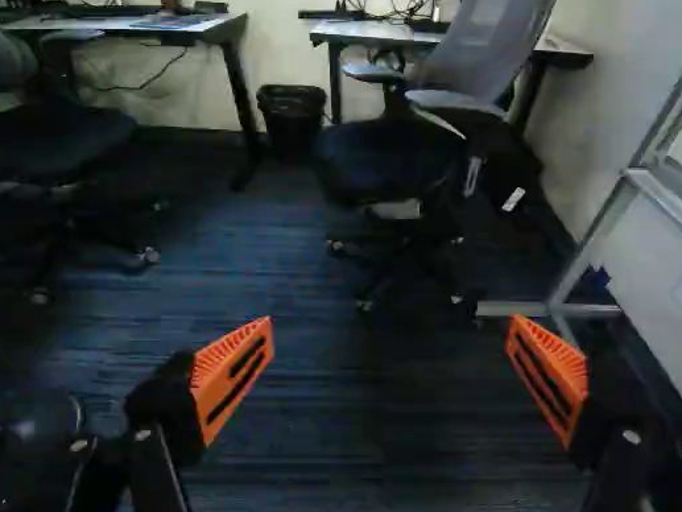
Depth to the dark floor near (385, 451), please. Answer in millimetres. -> Somewhere near 869 mm.
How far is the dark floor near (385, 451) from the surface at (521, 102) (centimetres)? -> Approximately 192.6 cm.
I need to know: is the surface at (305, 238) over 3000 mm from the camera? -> No
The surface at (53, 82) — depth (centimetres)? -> Close to 123.8 cm.
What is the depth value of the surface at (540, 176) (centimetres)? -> The depth is 162.9 cm.
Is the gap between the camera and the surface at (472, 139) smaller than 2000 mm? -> Yes
